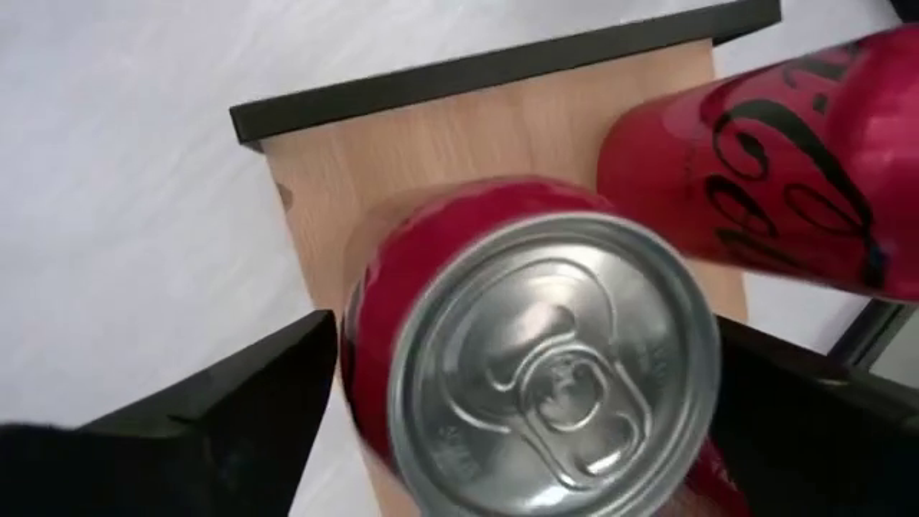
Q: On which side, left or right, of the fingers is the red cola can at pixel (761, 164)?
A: right
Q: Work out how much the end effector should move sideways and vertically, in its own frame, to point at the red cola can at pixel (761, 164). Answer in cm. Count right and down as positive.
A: 7.0, -3.6
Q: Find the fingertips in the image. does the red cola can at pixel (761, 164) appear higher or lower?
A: higher
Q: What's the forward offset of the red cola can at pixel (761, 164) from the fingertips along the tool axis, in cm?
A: 2.8
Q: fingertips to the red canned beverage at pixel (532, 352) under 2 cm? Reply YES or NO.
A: NO
